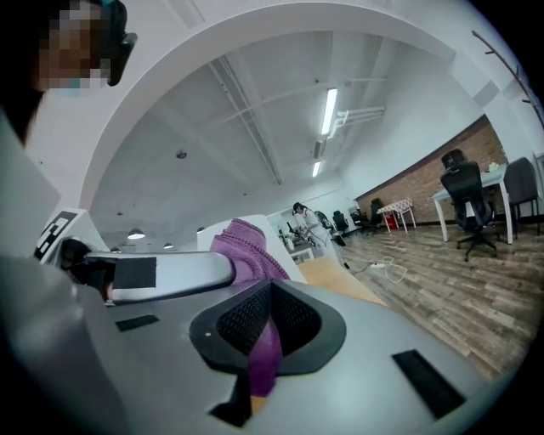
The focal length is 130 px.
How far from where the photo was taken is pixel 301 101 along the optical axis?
214.1 cm

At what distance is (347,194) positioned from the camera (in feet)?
17.708

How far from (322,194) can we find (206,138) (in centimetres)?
512.2

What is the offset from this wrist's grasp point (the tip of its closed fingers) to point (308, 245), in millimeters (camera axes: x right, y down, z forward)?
(661, 442, 1999)

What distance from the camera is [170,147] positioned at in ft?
7.501

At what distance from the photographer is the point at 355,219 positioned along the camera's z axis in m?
4.725

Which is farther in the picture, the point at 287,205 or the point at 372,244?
the point at 287,205

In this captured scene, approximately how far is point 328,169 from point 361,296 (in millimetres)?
6190

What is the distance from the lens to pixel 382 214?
3.575m

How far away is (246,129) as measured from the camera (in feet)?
8.755

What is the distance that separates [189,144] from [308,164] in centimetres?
455.4

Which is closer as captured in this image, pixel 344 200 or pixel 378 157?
pixel 378 157

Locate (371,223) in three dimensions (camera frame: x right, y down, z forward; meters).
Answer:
(3.722, 0.286, 4.031)

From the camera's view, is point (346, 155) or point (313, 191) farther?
point (313, 191)

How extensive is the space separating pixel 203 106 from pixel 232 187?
3530 millimetres

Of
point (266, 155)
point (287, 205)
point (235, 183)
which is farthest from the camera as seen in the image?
point (287, 205)

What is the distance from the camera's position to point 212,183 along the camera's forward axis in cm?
443.5

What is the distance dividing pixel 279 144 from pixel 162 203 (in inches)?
193.17

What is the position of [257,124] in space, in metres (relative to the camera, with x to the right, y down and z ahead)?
(-0.293, -1.992, 2.419)

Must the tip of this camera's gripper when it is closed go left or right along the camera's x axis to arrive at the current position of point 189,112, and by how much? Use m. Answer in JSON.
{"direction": "left", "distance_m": 1.539}

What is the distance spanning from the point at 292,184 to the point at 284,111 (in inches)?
152.07

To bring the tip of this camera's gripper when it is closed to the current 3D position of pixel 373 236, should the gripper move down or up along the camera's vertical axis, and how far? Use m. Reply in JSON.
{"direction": "down", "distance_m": 0.591}

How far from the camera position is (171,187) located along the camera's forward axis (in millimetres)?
3627

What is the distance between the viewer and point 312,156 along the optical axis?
462.7 centimetres

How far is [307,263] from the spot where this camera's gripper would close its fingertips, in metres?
1.124

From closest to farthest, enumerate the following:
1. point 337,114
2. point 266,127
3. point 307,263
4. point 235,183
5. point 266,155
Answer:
point 307,263, point 337,114, point 266,127, point 266,155, point 235,183

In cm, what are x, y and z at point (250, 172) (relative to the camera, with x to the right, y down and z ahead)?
(-77.6, -165.6, 470.7)
